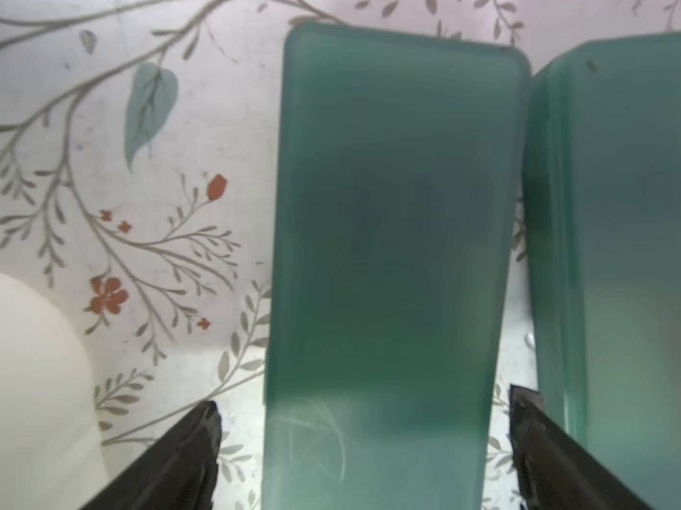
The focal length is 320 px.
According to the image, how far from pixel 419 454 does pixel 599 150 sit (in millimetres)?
101

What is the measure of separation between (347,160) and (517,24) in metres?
0.081

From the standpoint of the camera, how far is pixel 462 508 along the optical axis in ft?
0.338

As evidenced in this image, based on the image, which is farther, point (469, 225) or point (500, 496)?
point (500, 496)

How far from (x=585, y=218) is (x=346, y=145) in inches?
3.00

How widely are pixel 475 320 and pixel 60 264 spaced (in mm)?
137

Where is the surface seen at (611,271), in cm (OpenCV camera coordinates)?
(8.6, 0.5, 9.6)

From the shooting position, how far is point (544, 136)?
95mm

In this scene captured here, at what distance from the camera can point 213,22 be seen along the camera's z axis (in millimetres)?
106

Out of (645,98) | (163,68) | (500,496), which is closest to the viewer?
(645,98)

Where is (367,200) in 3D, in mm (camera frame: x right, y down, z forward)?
(8, -14, 88)

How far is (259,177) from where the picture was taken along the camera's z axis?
4.43 inches

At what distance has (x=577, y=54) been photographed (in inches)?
3.28

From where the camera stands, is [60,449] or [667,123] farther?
[60,449]

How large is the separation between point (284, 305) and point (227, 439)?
6.6 centimetres

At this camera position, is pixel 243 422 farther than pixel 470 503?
Yes

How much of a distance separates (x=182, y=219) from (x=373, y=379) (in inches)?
3.17

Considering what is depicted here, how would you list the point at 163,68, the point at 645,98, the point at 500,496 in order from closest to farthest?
the point at 645,98, the point at 163,68, the point at 500,496

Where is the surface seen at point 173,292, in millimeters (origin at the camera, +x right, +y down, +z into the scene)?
(-57, 12, 118)

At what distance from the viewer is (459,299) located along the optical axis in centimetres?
9.3

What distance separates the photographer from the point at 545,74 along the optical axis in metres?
0.091

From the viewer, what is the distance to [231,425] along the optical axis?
0.411 ft

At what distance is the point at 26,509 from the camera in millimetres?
127
